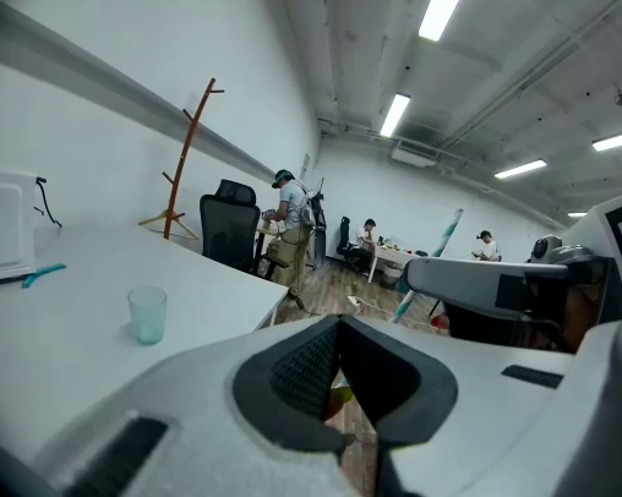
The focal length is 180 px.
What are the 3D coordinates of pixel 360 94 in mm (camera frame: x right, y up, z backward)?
(774, 2572, -2396)

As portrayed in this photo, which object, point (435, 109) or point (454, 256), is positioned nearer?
point (435, 109)

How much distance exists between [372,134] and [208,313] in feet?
13.82

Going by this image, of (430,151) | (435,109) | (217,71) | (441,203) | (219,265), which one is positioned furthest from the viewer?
(441,203)

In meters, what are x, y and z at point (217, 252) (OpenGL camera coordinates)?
(-0.688, -0.042, -1.317)

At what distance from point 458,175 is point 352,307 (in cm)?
377.6

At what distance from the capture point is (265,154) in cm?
201.6

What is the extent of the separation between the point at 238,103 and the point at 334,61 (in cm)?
151.8

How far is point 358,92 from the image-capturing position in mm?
2357

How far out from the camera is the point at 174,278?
0.56 m

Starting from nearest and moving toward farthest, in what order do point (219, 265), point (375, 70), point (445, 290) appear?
1. point (445, 290)
2. point (219, 265)
3. point (375, 70)

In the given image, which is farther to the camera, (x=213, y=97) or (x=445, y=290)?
(x=213, y=97)

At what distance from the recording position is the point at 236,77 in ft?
3.57

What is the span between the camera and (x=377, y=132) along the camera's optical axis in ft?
10.80

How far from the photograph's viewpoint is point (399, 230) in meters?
3.99

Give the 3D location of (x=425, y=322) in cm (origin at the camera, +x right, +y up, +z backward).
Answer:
(157.2, -109.5, -226.2)

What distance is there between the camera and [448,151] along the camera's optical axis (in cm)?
305.9

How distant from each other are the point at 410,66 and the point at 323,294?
3341mm

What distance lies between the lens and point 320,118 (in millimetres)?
3280

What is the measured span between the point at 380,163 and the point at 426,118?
5.102 ft

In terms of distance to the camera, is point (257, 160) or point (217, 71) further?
point (257, 160)

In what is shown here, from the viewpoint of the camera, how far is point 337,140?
4017 mm

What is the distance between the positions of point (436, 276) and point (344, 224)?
156.11 inches
